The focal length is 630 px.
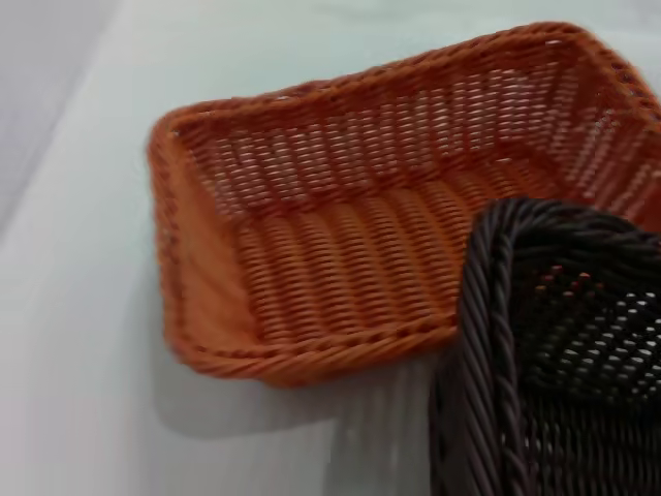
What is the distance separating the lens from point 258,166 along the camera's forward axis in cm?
45.4

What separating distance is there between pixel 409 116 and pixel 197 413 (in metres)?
0.25

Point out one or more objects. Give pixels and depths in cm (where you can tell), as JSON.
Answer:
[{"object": "empty orange basket", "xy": [341, 249], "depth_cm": 43.7}, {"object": "brown basket", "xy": [496, 311]}]

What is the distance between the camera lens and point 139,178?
51.5 cm

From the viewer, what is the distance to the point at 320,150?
0.46 m

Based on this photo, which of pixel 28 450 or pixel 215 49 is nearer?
pixel 28 450

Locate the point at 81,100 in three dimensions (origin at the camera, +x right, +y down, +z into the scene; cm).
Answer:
(-21.8, -13.5, 57.2)

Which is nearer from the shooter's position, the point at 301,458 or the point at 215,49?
the point at 301,458

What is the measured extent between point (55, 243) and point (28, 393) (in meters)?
0.12

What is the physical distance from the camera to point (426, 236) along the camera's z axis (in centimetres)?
43.7

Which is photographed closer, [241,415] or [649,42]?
[241,415]

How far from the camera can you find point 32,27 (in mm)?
575

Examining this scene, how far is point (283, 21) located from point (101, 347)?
1.202ft

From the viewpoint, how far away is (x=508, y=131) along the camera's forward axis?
47.0 cm

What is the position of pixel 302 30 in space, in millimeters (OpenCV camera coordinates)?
(-21, -212, 608)

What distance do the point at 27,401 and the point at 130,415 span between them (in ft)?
0.23

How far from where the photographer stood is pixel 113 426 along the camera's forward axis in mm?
385

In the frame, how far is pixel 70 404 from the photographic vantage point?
39.6 centimetres
